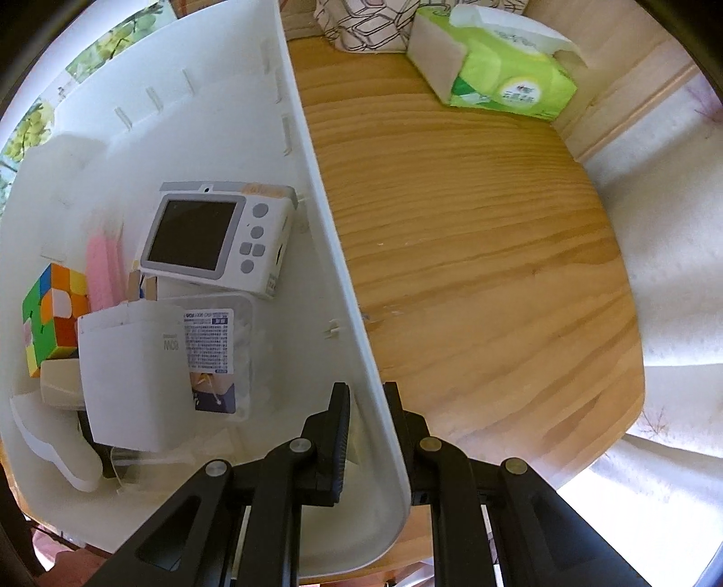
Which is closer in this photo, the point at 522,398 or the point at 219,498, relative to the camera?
the point at 219,498

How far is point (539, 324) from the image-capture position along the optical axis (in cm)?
21.7

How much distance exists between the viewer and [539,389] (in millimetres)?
213

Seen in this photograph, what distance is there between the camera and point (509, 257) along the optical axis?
21.8 centimetres

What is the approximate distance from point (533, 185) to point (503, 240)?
0.311 ft

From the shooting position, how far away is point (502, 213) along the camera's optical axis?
22.2 cm

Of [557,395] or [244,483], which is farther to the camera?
[557,395]

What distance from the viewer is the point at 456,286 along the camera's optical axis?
0.211m

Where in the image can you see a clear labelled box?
[217,347]

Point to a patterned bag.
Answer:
(366, 22)

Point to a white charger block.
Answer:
[133,379]

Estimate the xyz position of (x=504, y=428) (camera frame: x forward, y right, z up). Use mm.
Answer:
(205, 120, -95)

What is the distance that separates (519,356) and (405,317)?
10.9cm

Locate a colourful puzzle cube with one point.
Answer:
[52,311]

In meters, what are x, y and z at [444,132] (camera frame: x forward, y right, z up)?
(0.228, 0.080, 0.186)

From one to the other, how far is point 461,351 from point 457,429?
0.063 m

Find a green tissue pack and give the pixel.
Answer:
(502,67)

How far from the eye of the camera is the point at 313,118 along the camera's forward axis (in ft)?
0.730

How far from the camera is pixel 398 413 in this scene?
0.091 m

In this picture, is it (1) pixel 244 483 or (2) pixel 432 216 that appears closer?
(1) pixel 244 483

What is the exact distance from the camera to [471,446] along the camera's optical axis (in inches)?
7.93

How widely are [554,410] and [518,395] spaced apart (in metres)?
0.054
